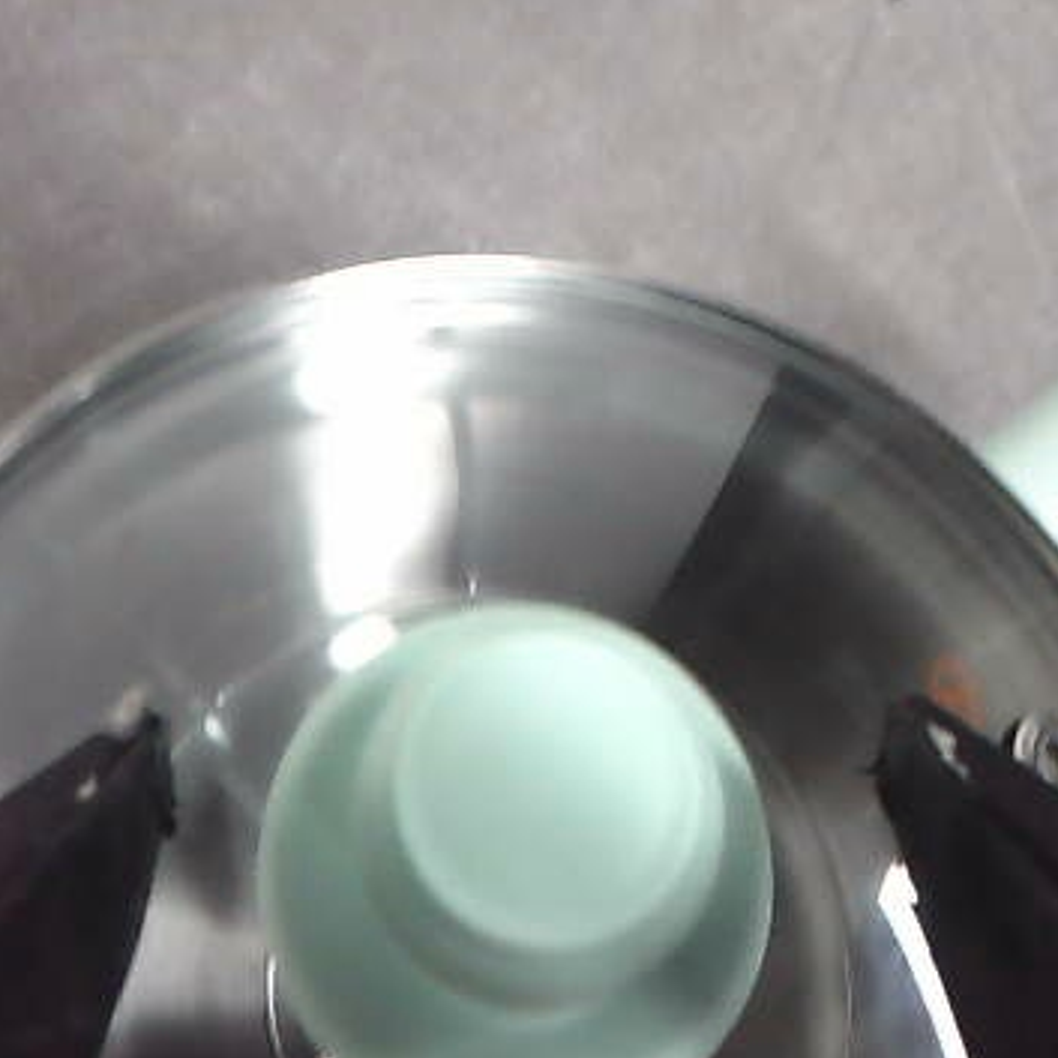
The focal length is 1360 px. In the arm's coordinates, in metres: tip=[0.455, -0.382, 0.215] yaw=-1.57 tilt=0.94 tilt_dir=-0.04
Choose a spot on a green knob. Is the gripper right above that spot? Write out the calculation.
Green knob: pixel (514, 852)
Spot straight below the gripper: (539, 747)
Gap right in the picture ≈ -0.002 m
Gap up in the picture ≈ -0.012 m
Picture right, in the arm's axes = (cos(yaw), sin(yaw)) = (cos(-1.57), sin(-1.57)) = (0.001, -1.000)
Picture up, in the arm's axes = (-sin(yaw), cos(yaw)) = (1.000, 0.001)
Move = gap right * picture right + gap up * picture up = -0.002 * (0.001, -1.000) + (-0.012) * (1.000, 0.001) = (-0.012, 0.002) m
New position = tip + move = (0.455, -0.382) + (-0.012, 0.002) = (0.443, -0.380) m
Distance to move = sqrt((-0.012)^2 + 0.002^2) = 0.012 m
Lined up (within 0.02 m)? 0.012 < 0.02, so yes
